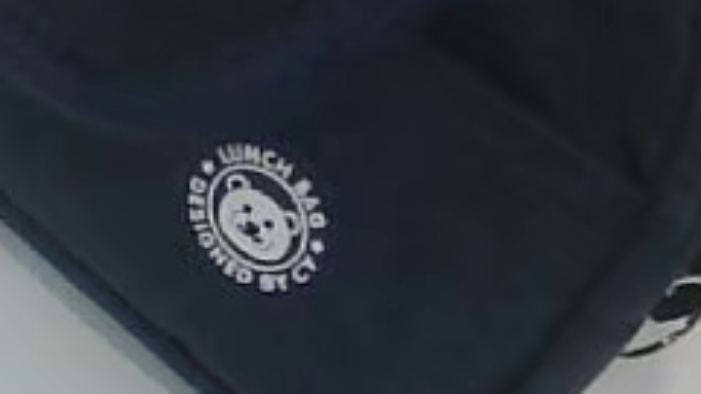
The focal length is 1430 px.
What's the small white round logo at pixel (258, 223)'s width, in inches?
Maybe 1.3in.
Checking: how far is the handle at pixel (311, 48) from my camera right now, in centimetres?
It's about 25.6cm away.
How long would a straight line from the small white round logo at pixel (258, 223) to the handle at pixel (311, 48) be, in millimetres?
Roughly 52mm.
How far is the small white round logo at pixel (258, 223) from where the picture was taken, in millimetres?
That's 300mm.
